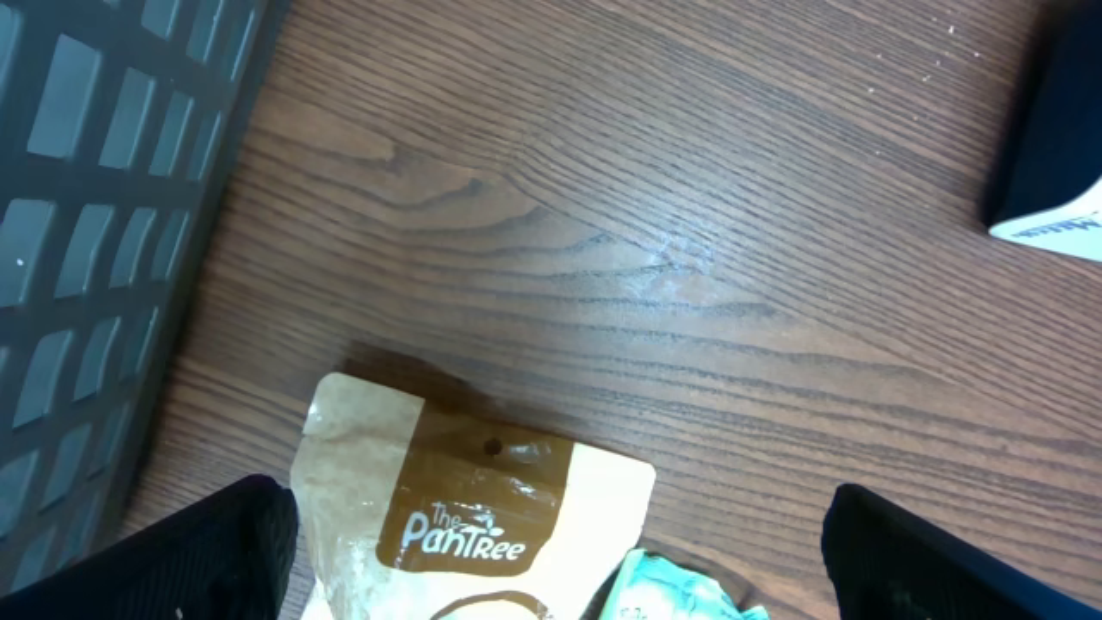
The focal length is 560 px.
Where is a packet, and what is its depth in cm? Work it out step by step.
Position in the image: (472, 515)
Edge pixels: (291, 483), (609, 575)
Size in pixels = sqrt((609 - 291)^2 + (575 - 483)^2) = 331 px
True size ≈ 14.3 cm
Distance = focal length * true size / size in pixels = 560 * 14.3 / 331 = 24.2 cm
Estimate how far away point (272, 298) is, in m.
0.245
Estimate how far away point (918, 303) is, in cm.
26.5
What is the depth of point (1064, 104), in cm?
23.5
